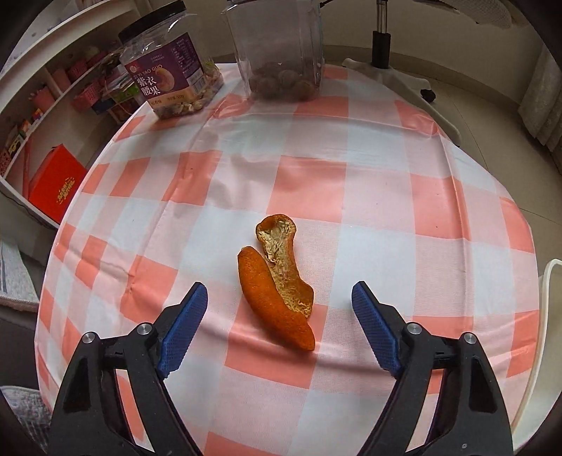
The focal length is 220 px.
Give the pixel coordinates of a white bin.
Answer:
[550, 316]

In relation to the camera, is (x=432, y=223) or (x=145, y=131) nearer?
(x=432, y=223)

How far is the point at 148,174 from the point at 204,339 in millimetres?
188

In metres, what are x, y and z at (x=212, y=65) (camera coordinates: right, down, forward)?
(-0.101, -0.240, 0.238)

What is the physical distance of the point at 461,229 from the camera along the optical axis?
124 mm

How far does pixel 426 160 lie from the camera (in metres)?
0.155

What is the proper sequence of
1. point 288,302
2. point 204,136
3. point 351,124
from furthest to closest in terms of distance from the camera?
point 204,136, point 351,124, point 288,302

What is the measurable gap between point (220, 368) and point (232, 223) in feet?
0.345

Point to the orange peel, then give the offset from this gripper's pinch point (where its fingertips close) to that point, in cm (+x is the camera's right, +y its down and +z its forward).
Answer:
(278, 281), offset (-0.3, -0.7, -0.6)

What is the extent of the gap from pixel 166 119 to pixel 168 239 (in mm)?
211

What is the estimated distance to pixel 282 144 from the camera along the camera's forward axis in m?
0.188

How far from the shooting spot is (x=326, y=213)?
15.2cm

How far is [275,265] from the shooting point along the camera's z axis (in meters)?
0.129

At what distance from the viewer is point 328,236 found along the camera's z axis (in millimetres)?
144

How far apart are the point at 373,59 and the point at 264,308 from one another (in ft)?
2.167

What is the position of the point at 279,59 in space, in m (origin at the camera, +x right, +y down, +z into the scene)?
(-0.002, -0.187, 0.185)

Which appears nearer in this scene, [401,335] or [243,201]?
[401,335]

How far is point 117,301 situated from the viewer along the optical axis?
14.6cm

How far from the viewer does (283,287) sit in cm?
12.1
